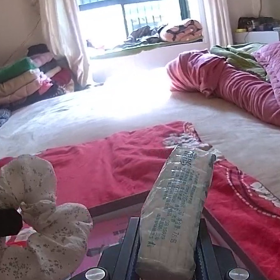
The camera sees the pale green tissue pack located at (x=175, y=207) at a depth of 4.2 in.
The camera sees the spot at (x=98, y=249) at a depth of 14.3 in.
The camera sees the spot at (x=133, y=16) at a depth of 137.2 in.
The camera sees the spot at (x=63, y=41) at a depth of 101.7 in.
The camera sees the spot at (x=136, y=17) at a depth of 137.7 in.
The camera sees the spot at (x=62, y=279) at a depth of 5.3 in.
